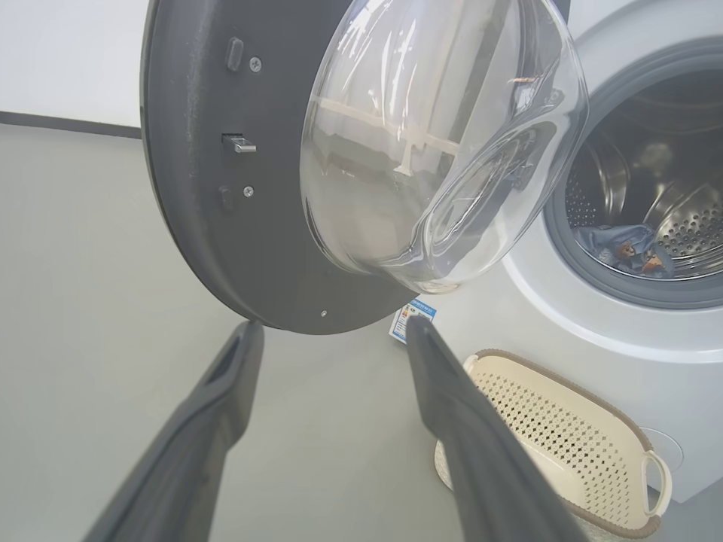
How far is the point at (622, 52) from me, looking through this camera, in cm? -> The camera is 42.4 cm from the point at (622, 52).
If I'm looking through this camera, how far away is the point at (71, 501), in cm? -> Close to 41.1 cm.
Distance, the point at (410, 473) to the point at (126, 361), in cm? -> Looks like 48.4 cm.
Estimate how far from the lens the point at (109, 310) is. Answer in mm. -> Roughly 667 mm.
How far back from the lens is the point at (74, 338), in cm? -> Approximately 59.5 cm.
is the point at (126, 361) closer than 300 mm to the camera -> No.
